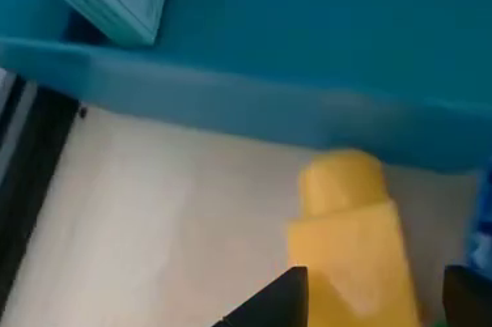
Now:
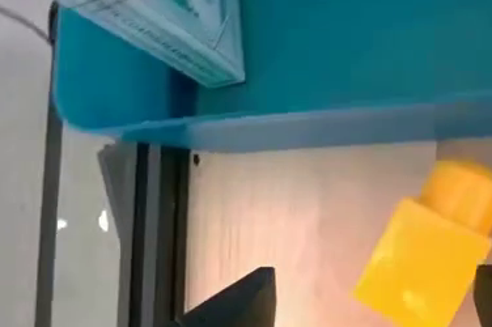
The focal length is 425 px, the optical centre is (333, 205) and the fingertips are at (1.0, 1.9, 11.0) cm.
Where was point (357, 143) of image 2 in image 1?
[247, 133]
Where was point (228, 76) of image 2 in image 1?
[134, 34]
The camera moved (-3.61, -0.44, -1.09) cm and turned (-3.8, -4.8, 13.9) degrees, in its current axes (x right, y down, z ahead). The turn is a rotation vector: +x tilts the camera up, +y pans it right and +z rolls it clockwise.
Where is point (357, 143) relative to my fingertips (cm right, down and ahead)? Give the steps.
Match in image 1: (247, 133)
Lens distortion: small
With the camera's turn undone = (247, 133) rotated by (3.8, 4.8, -13.9) degrees = (264, 124)
Shift in x = 264 - 357 = -93 px
Pixels from centre = 264 - 333 = -69 px
Depth = (focal length * move right - pixels from centre * move ahead) / shift = (425 * (-3.61) - (-69) * (-1.09)) / (-93) = (-1534.25 - 75.21) / (-93) = -1609.46 / (-93) = 17.3 cm
Right of the camera = (x - centre x) * depth / focal length = (357 - 333) * 17.3 / 425 = 1.0 cm
Down from the camera = (y - centre y) * depth / focal length = (143 - 205) * 17.3 / 425 = -2.5 cm
From the fingertips = (right, down, depth) - fingertips = (1.0, -2.5, 17.3) - (1.0, 1.9, 11.0) = (0.0, -4.4, 6.3) cm
Between the fingers? no
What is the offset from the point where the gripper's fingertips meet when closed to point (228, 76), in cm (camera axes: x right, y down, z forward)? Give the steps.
Match in image 1: (134, 34)
Lens distortion: small
With the camera's turn undone = (134, 34) rotated by (3.8, 4.8, -13.9) degrees = (134, 57)
Shift in x = 134 - 228 = -94 px
Pixels from centre = 134 - 333 = -199 px
Depth = (focal length * move right - pixels from centre * move ahead) / shift = (425 * (-3.61) - (-199) * (-1.09)) / (-94) = (-1534.25 - 216.91) / (-94) = -1751.16 / (-94) = 18.6 cm
Right of the camera = (x - centre x) * depth / focal length = (228 - 333) * 18.6 / 425 = -4.6 cm
Down from the camera = (y - centre y) * depth / focal length = (76 - 205) * 18.6 / 425 = -5.6 cm
From the fingertips = (right, down, depth) - fingertips = (-4.6, -5.6, 18.6) - (1.0, 1.9, 11.0) = (-5.6, -7.5, 7.6) cm
Between the fingers? no
